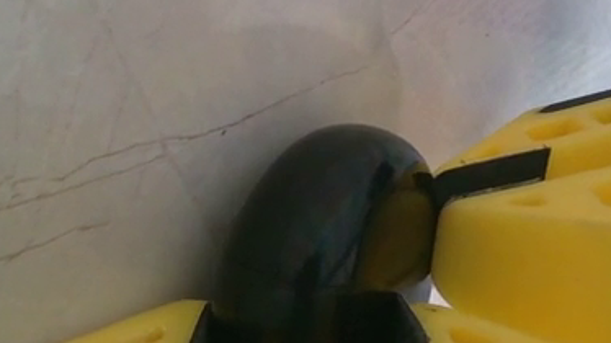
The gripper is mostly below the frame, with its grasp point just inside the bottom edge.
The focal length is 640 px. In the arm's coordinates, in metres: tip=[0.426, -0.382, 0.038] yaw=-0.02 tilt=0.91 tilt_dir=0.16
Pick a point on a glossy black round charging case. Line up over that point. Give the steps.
Glossy black round charging case: pixel (321, 222)
Where the gripper would land: (308, 336)
Gap right in the image ~ 0.002 m
Gap up in the image ~ 0.018 m
Image right, in the arm's axes = (cos(yaw), sin(yaw)) = (cos(-0.02), sin(-0.02)) = (1.000, -0.020)
Image up, in the arm's axes = (-sin(yaw), cos(yaw)) = (0.020, 1.000)
Move = gap right * image right + gap up * image up = 0.002 * (1.000, -0.020) + 0.018 * (0.020, 1.000) = (0.002, 0.018) m
Goal = tip + move = (0.426, -0.382) + (0.002, 0.018) = (0.428, -0.364) m
Length of the move = sqrt(0.002**2 + 0.018**2) = 0.018 m
Lined up to begin with (within 0.02 m)? 0.018 < 0.02, so yes
